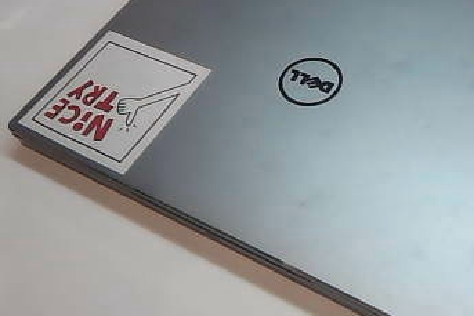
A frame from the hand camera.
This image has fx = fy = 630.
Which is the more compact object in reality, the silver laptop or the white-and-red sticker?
the white-and-red sticker
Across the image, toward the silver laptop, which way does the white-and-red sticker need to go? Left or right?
right
